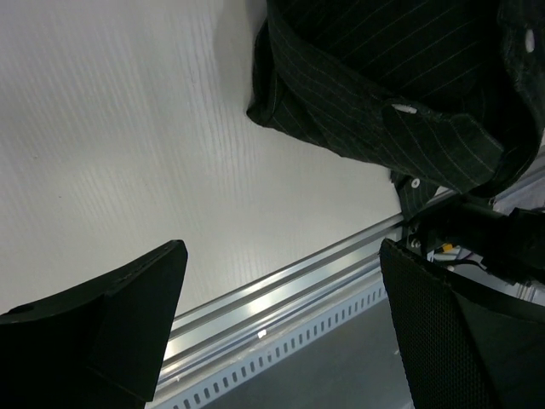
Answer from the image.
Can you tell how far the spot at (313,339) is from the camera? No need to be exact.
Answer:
42 cm
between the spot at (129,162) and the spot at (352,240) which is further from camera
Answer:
the spot at (352,240)
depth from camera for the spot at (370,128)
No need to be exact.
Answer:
21 cm
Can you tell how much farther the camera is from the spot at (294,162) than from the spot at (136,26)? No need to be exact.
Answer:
10 cm
